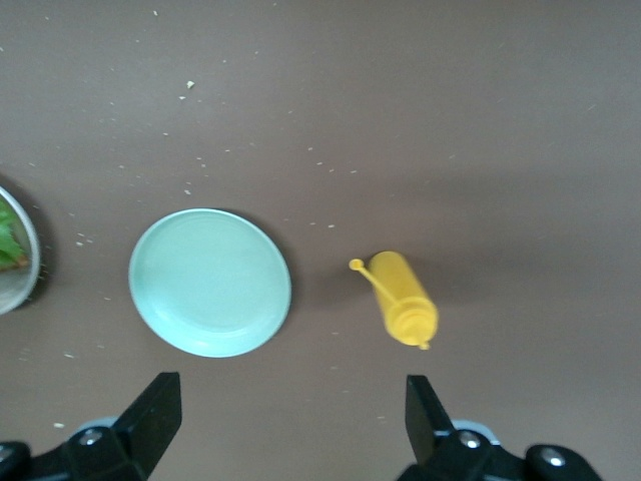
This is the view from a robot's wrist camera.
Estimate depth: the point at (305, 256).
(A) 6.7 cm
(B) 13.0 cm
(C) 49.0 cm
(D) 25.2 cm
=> (C)
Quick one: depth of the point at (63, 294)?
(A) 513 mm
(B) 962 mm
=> (A)
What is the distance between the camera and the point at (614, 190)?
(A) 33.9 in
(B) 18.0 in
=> (B)
